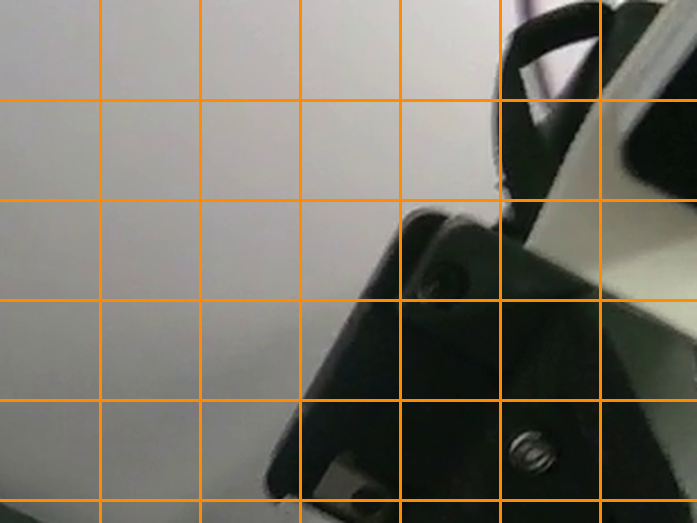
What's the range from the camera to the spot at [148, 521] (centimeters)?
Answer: About 82.8 cm from the camera.
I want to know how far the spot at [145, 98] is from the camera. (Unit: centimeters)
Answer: I'd say 72.1 cm.
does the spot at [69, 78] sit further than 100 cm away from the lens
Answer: nope
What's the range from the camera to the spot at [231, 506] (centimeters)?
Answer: That's 83.2 cm.
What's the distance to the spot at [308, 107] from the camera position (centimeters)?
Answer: 73.2 cm or so.
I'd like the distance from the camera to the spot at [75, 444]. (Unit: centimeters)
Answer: Maybe 80.0 cm.
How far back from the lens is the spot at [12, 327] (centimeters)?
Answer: 76.7 cm, roughly.
